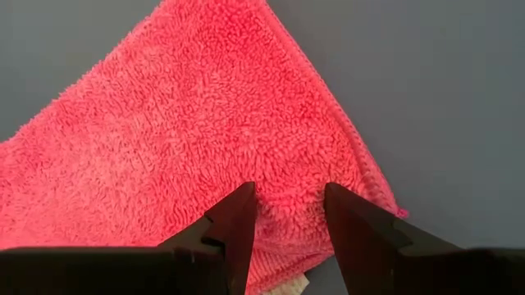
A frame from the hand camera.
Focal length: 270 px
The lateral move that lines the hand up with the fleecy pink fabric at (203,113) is 40 millimetres to the left.
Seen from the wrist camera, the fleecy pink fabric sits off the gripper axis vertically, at 26 millimetres up.
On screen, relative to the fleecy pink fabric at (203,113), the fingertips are lower.
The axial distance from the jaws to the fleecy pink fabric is 34 millimetres.
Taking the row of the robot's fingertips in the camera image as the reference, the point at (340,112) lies above it.
